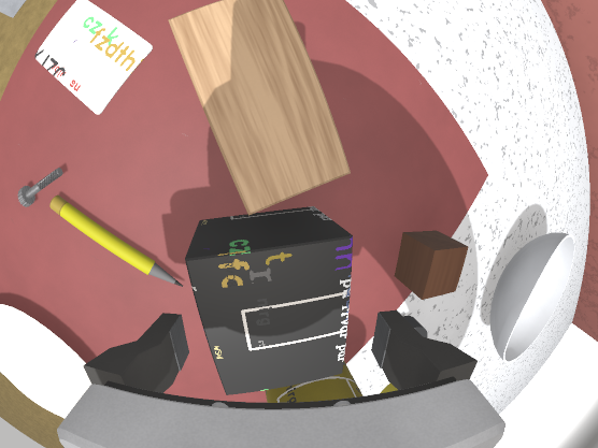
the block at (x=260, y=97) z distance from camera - 0.087 m
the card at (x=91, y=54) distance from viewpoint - 0.099 m
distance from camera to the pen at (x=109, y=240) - 0.130 m
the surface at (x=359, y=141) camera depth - 0.163 m
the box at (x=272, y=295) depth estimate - 0.112 m
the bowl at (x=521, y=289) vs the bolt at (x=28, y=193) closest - the bolt
